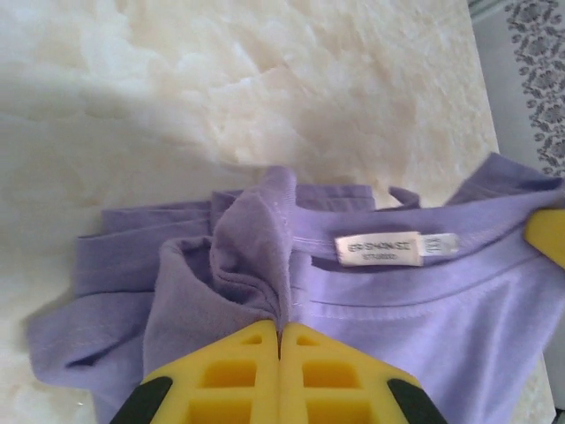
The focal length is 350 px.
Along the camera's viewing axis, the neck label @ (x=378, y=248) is 17.1 centimeters out.
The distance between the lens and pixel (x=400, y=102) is 37.3 centimeters.
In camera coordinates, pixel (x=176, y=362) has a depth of 7.0 centimeters.
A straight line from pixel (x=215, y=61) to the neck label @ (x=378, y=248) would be 15.4 centimeters long.
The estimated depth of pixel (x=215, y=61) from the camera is 22.1 centimeters.
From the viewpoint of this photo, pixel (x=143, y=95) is 18.6 centimeters away.
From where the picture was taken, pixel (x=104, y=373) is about 14.3 centimeters away.
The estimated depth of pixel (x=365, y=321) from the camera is 17.1 centimeters.
